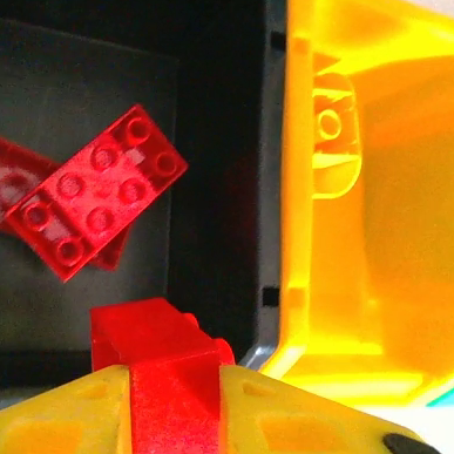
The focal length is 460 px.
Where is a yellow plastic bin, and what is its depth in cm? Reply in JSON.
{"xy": [399, 306], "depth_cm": 24.0}
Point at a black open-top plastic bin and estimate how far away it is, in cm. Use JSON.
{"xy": [32, 38], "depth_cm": 20.4}
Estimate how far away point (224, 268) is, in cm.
17.0
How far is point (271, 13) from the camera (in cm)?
16.2
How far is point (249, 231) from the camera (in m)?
0.16
